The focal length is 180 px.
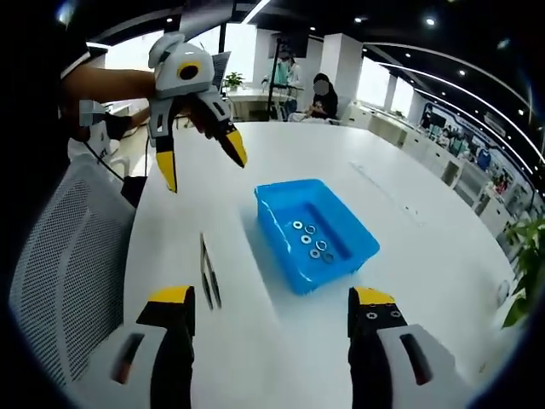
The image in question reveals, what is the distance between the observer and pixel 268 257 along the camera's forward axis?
24.0cm

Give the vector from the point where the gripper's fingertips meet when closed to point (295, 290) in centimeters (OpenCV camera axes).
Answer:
(2.1, 3.9, 7.5)

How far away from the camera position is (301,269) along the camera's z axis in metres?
0.174

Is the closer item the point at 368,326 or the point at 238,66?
the point at 368,326

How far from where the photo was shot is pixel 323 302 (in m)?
0.194

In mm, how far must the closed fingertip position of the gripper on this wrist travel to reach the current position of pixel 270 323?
80

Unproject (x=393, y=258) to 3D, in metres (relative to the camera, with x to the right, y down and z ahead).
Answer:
(0.205, 0.087, 0.251)

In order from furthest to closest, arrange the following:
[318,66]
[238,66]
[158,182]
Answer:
[318,66] → [238,66] → [158,182]

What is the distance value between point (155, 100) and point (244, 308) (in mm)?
281

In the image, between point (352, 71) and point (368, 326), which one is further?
point (352, 71)

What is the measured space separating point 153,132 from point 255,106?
248.3 centimetres

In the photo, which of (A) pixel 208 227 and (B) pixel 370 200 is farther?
(B) pixel 370 200

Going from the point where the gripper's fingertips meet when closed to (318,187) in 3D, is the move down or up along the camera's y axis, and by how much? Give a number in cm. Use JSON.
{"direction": "up", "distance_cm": 9.8}

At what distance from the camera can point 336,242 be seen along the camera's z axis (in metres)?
0.266

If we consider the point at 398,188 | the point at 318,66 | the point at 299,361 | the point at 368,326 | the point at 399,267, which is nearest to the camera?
the point at 368,326

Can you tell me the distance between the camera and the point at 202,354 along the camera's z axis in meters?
0.129

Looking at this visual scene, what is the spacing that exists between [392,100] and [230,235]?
242.58 inches

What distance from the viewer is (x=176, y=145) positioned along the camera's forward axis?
0.517 m

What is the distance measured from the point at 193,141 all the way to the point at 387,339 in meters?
0.655

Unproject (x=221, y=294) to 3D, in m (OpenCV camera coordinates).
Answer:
(-0.063, 0.103, 0.191)

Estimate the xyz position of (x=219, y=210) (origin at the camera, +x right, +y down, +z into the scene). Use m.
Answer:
(-0.096, 0.004, 0.302)

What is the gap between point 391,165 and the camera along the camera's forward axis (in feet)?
1.908

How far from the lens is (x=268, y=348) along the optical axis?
0.480ft

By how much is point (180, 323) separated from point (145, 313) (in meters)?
0.030

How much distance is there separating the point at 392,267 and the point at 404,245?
7.1cm

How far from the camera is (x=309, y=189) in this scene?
315mm

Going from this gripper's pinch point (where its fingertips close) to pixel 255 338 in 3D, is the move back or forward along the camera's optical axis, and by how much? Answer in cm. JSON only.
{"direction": "forward", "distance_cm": 2.9}
